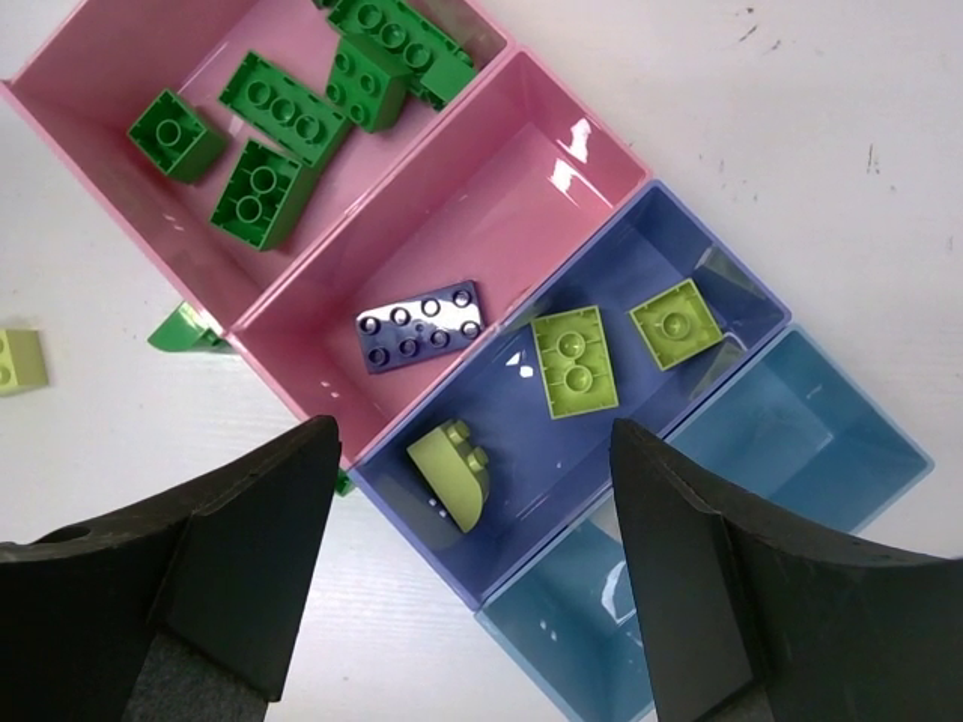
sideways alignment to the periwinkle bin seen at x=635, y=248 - right by 2.9 inches
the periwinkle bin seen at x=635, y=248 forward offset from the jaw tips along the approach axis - 5.7 inches
